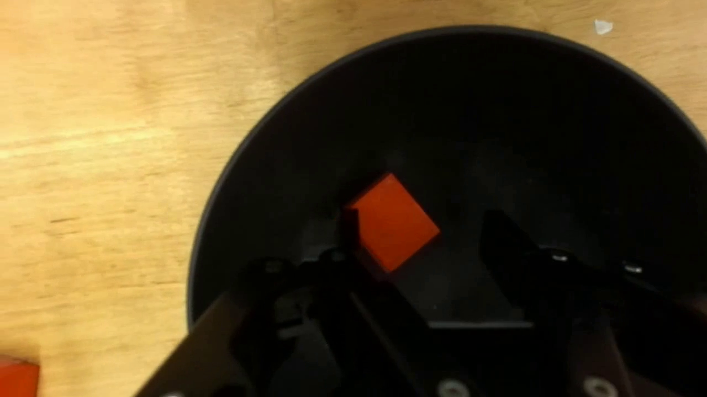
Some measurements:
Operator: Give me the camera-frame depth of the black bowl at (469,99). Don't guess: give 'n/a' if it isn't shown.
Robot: 5.8 in.
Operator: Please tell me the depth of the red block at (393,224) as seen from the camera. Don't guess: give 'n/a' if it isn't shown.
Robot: Somewhere near 6.6 in.
